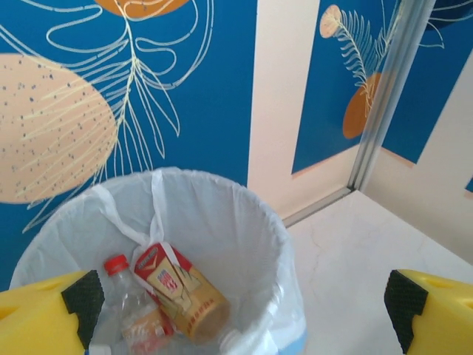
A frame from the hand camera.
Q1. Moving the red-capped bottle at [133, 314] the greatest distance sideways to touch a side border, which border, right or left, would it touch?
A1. right

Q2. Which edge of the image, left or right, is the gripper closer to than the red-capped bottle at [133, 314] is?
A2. right

